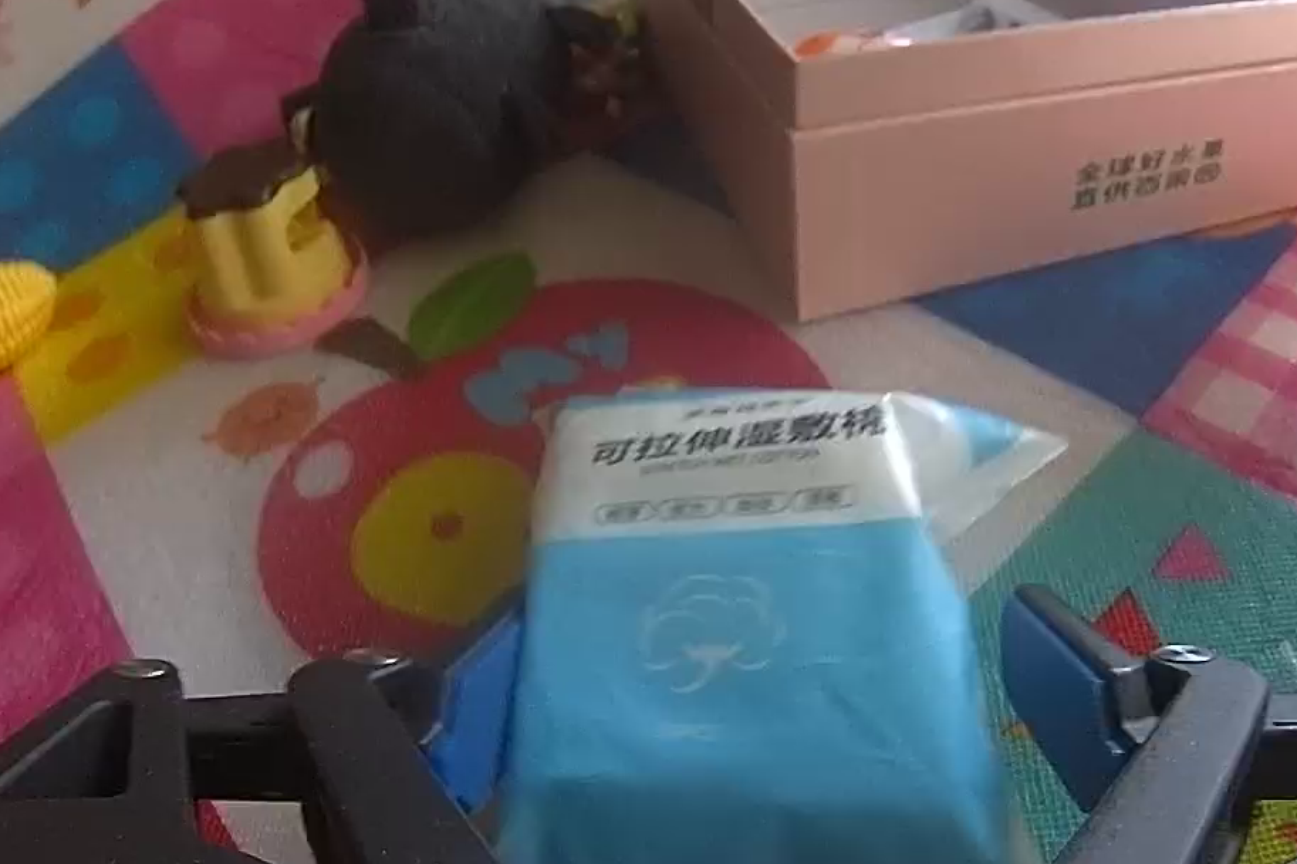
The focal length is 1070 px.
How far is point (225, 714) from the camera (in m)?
0.087
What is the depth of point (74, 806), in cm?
6.1
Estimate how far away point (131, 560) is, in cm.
20.6
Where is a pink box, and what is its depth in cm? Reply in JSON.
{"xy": [1218, 66], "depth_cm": 24.6}
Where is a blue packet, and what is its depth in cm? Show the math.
Position in the image: (745, 695)
Endpoints: (524, 638), (980, 673)
Apparent size = √((980 - 524)² + (673 - 638)²) = 457 px
True size ≈ 5.3 cm
Distance from the camera = focal length · true size / apparent size = 1070 · 5.3 / 457 = 12.4 cm
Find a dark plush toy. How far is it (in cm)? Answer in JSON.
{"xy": [436, 98], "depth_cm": 26.8}
